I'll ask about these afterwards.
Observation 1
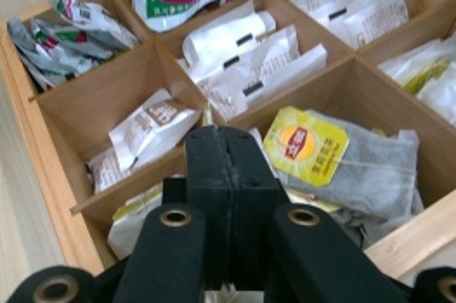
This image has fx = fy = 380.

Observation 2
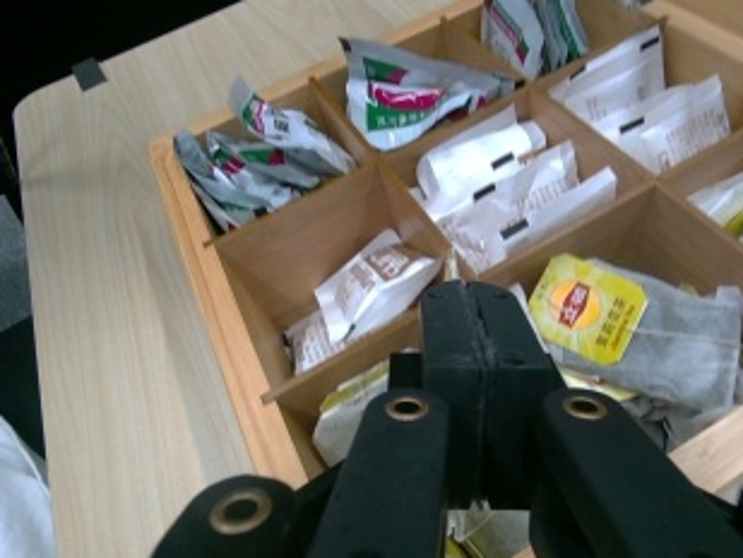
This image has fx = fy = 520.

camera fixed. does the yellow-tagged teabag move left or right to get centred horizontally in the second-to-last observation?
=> Left
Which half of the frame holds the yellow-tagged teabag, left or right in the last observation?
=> Right
